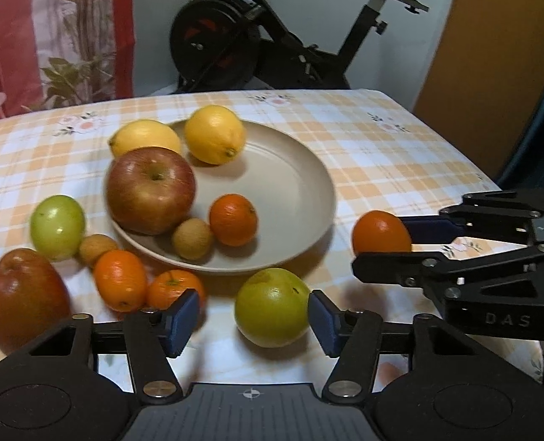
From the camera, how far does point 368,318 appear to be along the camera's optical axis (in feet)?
0.321

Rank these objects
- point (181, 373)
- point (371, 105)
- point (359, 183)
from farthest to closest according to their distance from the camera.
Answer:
point (371, 105)
point (359, 183)
point (181, 373)

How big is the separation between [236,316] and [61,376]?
11.3 centimetres

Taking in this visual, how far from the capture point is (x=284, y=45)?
0.928 metres

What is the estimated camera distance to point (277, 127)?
38.0 cm

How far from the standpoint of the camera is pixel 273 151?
1.043ft

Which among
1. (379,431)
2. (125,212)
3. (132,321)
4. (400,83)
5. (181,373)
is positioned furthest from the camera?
(400,83)

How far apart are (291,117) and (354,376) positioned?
0.383 m

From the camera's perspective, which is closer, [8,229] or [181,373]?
[181,373]

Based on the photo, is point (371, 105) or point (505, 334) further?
point (371, 105)

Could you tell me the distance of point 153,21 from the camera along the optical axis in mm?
1153

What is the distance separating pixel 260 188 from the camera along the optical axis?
0.932 feet

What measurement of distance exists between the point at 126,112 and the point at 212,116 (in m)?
0.171

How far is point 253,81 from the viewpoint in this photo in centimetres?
137.6

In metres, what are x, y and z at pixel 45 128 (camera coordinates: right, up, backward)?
(-0.284, 0.119, -0.310)

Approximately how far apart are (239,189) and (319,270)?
10.1 cm

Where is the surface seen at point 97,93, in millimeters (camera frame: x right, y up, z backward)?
(-501, 374, -759)

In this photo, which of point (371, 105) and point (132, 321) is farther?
point (371, 105)

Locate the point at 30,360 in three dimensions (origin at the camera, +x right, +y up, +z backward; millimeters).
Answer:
(-59, -35, -55)

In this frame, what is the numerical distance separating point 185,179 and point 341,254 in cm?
13.5

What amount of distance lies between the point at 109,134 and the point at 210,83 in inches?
44.35

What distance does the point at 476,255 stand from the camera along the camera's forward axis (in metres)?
0.279

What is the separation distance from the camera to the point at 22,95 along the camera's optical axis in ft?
1.665
